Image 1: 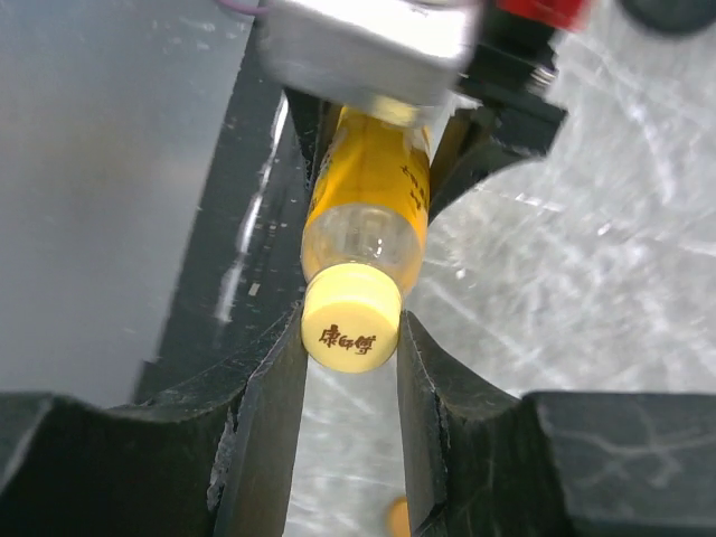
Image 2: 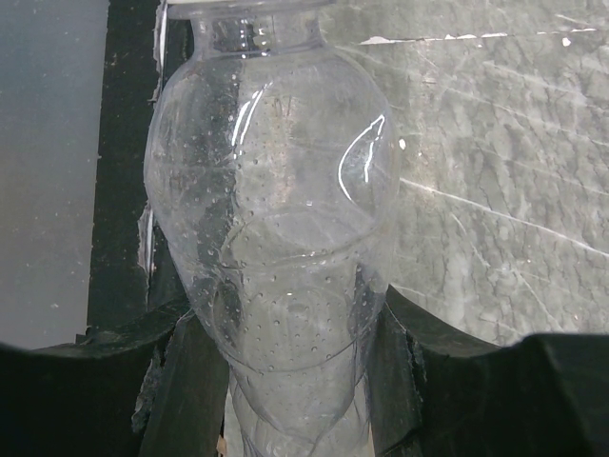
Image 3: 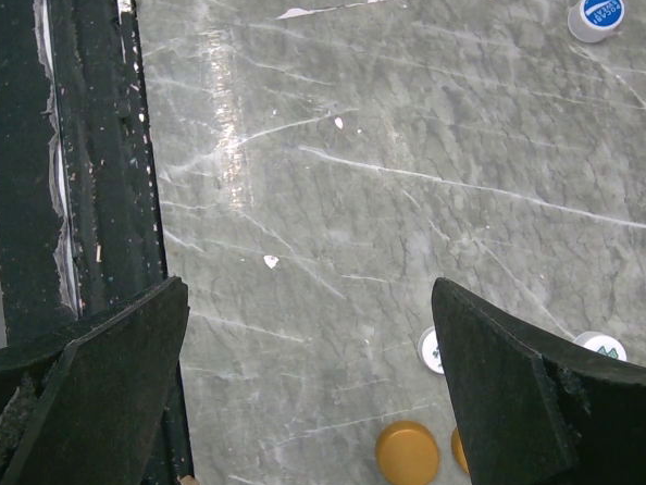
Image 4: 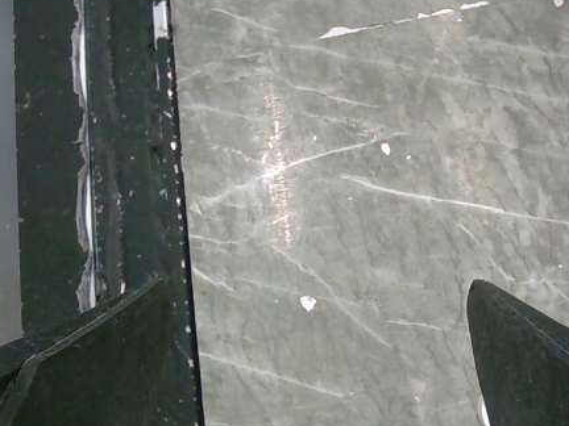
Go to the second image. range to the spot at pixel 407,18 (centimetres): 29.5
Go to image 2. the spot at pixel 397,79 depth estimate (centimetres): 29.1
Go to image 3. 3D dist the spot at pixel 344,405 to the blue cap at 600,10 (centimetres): 31.1
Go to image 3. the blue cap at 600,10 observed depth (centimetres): 27.7
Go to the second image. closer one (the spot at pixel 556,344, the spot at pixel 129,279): spot at pixel 556,344
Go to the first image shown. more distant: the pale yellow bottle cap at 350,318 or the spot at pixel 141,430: pale yellow bottle cap at 350,318
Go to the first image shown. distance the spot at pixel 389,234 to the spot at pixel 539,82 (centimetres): 7.0
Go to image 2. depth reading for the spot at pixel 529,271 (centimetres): 26.3
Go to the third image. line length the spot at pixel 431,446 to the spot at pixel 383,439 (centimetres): 3.0
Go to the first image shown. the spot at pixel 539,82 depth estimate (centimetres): 14.3
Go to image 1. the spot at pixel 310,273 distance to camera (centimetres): 15.5
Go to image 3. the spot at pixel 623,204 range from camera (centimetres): 28.3
